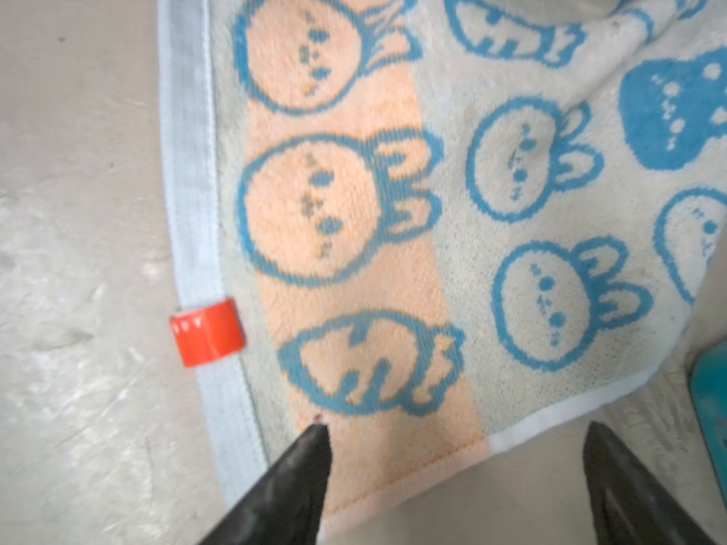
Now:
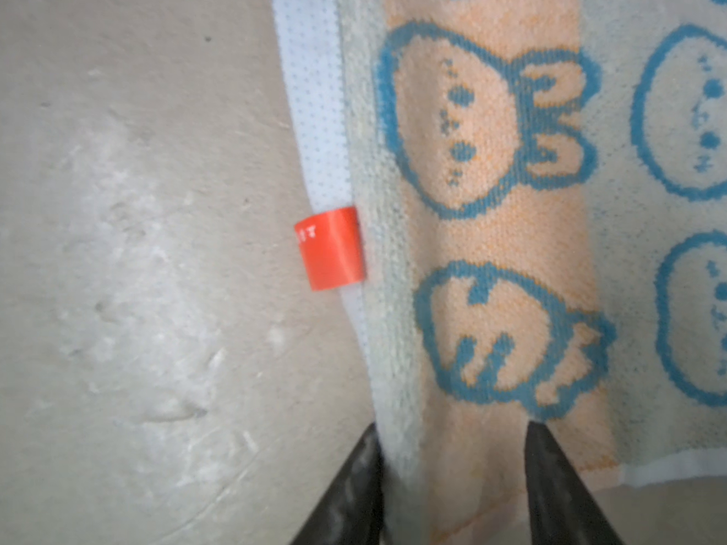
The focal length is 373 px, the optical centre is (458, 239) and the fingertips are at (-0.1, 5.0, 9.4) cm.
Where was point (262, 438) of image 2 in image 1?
[146, 350]
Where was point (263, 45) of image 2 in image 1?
[112, 42]
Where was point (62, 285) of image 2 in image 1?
out of view
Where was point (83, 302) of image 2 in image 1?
out of view
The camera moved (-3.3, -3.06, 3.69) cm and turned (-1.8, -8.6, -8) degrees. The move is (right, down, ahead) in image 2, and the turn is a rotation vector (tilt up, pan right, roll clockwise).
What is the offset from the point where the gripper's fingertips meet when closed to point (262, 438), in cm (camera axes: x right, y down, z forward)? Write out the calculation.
In image 1: (146, 350)
Lens distortion: small
Corrected for the turn = (146, 350) rotated by (1.8, 8.6, 8) degrees = (223, 291)
Shift in y = 291 − 438 = -147 px
Pixels from centre = 291 − 239 = 52 px
Depth = (focal length × move down − pixels from centre × move ahead) ÷ shift = (373 × (-3.06) − 52 × 3.69) ÷ (-147) = (-1141.38 − 191.88) ÷ (-147) = -1333.26 ÷ (-147) = 9.1 cm
Right of the camera ≈ -4.8 cm
Down from the camera ≈ 4.5 cm
Offset = (right, down, depth) − fingertips = (-4.8, 4.5, 9.1) − (-0.1, 5.0, 9.4) = (-4.7, -0.5, -0.3) cm
Is that point where the fingertips would close? maybe
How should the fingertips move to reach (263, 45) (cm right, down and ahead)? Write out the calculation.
In image 1: (112, 42)
Lens distortion: small
Corrected for the turn = (112, 42) rotated by (1.8, 8.6, 8) degrees = (226, 11)
Shift in x = 226 − 263 = -37 px
Pixels from centre = 226 − 458 = -232 px
Depth = (focal length × move right − pixels from centre × move ahead) ÷ shift = (373 × (-3.3) − (-232) × 3.69) ÷ (-37) = (-1230.9 − (-856.08)) ÷ (-37) = -374.82 ÷ (-37) = 10.1 cm
Right of the camera ≈ -5.3 cm
Down from the camera ≈ -4.9 cm
Offset = (right, down, depth) − fingertips = (-5.3, -4.9, 10.1) − (-0.1, 5.0, 9.4) = (-5.2, -9.9, 0.7) cm
Is that point where the fingertips would close? no
